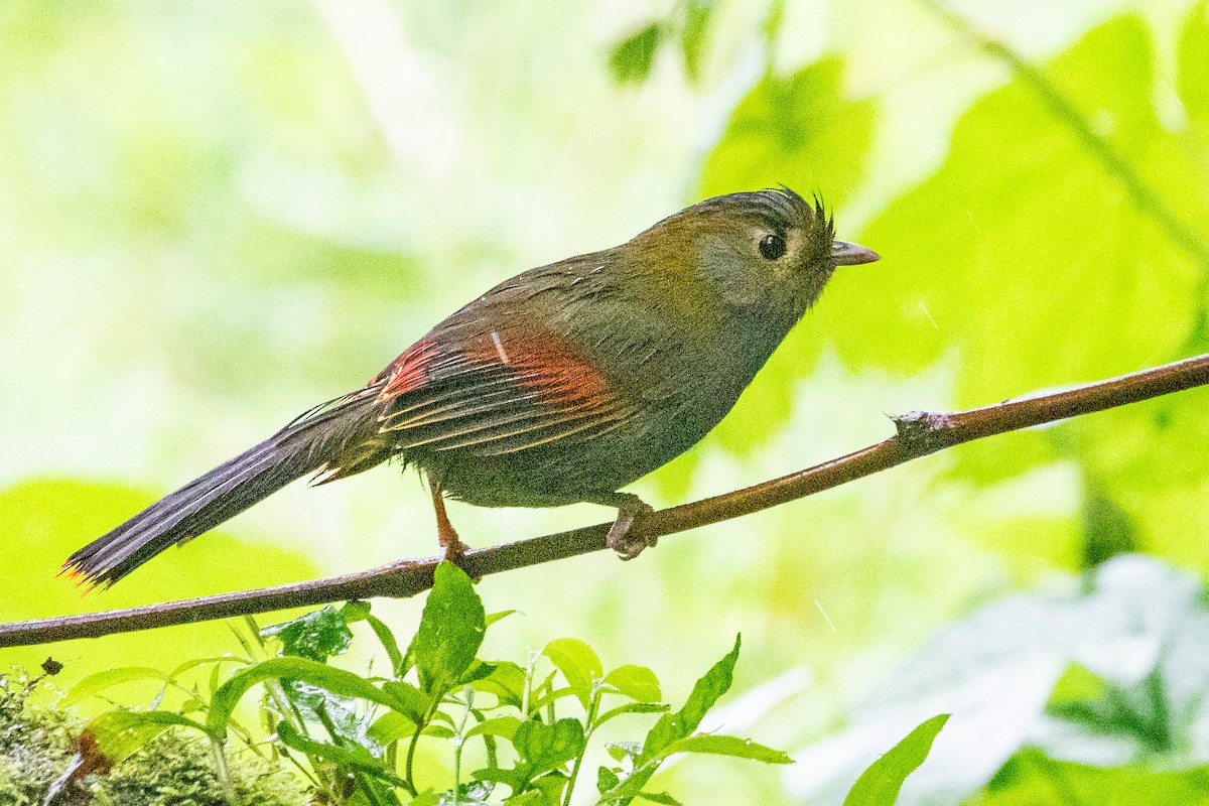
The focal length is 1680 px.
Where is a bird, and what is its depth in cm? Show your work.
Pixel: (548, 380)
Edge pixels: (71, 573), (875, 253)
Span in the image = √((875 − 71)² + (573 − 253)²) = 865 px
Real span ≈ 17.3 cm
Distance = focal length × real span ÷ span in the image = 1680 × 17.3 ÷ 865 = 33.6 cm
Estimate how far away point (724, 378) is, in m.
0.345
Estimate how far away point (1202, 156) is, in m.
0.371
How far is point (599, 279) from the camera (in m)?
0.354
